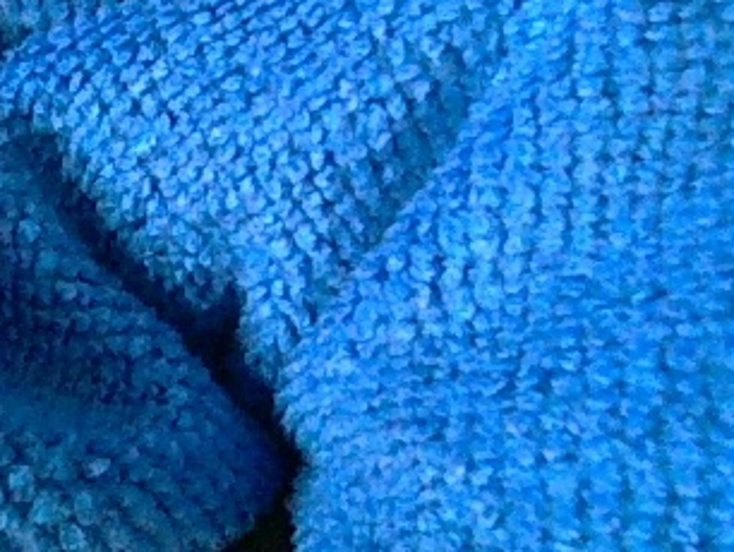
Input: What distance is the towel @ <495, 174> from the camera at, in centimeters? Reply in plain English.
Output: I'd say 6.1 centimeters.
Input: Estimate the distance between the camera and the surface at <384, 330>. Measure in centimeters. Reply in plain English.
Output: The depth is 6.3 centimeters.
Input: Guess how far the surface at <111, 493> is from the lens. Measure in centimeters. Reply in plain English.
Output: About 6.1 centimeters.
